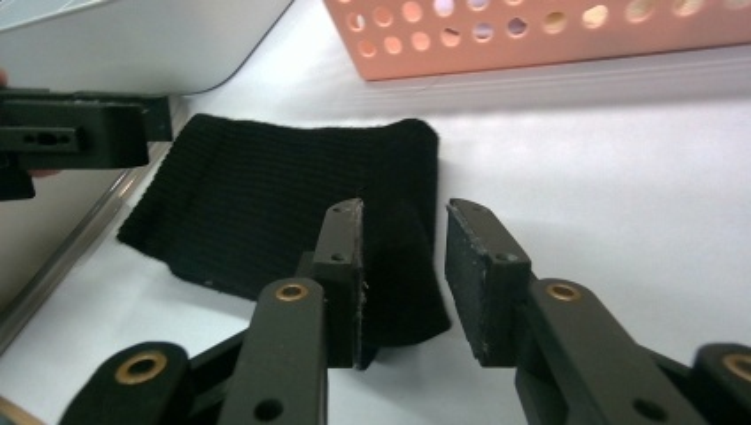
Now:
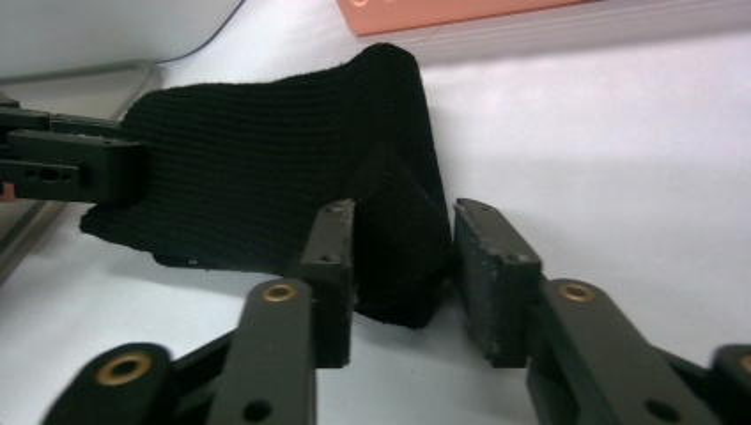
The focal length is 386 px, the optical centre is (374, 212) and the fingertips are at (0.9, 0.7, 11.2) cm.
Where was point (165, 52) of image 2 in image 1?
[193, 85]
